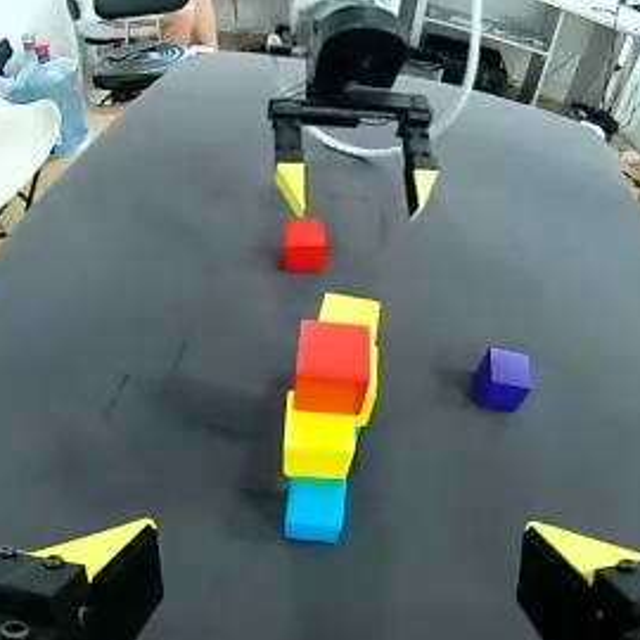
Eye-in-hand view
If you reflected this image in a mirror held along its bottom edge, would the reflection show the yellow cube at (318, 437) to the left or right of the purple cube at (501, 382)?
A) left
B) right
A)

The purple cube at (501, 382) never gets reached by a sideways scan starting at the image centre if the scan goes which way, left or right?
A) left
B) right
A)

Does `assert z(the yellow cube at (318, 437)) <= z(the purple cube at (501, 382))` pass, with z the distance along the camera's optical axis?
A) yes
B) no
A)

